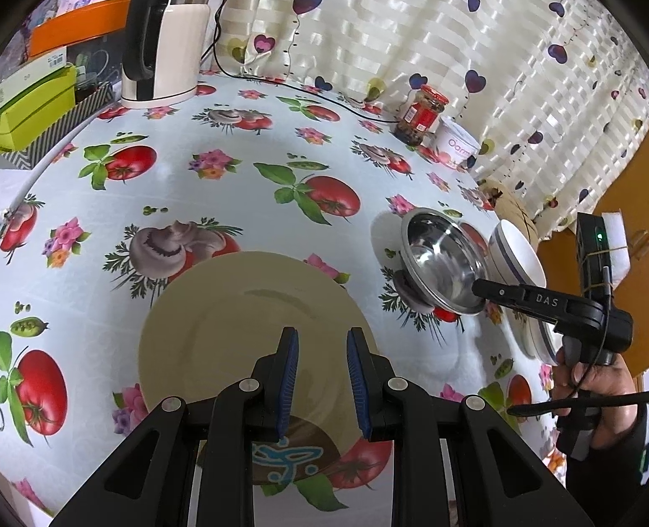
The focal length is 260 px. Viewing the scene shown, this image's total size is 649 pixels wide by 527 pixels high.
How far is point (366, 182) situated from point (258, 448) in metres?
0.32

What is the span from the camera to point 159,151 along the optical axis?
0.24 m

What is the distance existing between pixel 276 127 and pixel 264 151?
76 mm

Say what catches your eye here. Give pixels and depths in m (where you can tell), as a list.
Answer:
- steel bowl (441,261): 0.280 m
- white kettle (162,52)
- white bowl (517,249)

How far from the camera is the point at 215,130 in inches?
11.50

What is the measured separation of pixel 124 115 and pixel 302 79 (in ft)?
1.29

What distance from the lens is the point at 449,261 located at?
0.28m

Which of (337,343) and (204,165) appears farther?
(204,165)

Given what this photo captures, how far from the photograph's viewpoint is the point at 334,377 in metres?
0.15

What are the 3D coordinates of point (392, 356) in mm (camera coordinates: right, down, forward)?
(57, 78, 204)

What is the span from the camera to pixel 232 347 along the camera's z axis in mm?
145

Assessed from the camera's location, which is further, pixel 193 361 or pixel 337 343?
pixel 337 343

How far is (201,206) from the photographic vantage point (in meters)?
0.22

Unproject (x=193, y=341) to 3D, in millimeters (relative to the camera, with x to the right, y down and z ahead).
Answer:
(-79, 46, 136)

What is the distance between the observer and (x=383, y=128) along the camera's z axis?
1.625 feet

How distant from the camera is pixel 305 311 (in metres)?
0.17

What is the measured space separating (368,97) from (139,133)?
508mm

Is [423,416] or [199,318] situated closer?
[423,416]
